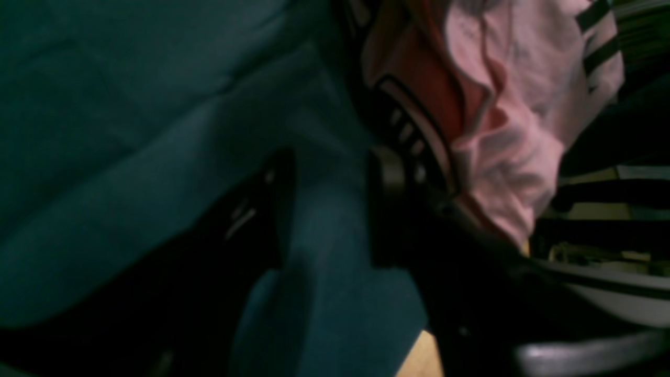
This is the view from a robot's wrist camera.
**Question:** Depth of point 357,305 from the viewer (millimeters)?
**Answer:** 150 mm

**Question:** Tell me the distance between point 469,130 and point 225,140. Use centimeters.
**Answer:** 11.1 cm

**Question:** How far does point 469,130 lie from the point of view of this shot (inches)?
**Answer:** 5.3 in

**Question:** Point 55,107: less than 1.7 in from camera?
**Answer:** No

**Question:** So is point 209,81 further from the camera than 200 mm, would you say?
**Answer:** No

